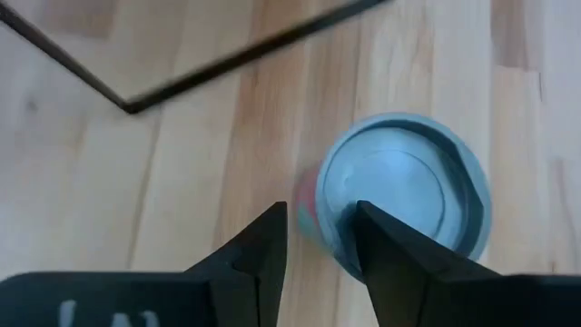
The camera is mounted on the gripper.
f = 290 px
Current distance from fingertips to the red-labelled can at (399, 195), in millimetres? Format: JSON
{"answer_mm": 29}

